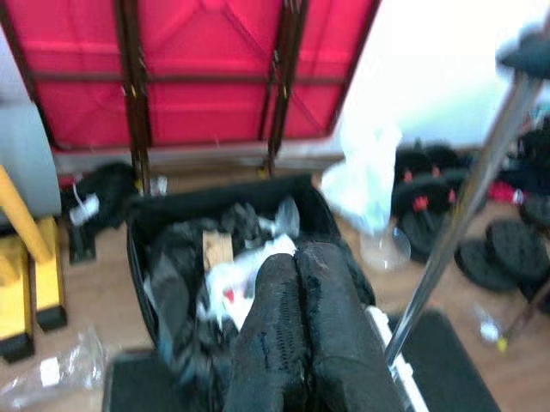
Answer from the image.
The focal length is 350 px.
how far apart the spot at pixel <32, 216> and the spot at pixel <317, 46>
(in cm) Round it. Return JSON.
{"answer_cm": 85}
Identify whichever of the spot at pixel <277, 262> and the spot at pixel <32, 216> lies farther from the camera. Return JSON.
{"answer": "spot at pixel <32, 216>"}
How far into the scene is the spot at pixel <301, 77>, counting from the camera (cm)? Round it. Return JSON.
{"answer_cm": 102}
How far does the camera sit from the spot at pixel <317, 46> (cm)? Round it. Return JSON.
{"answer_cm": 97}
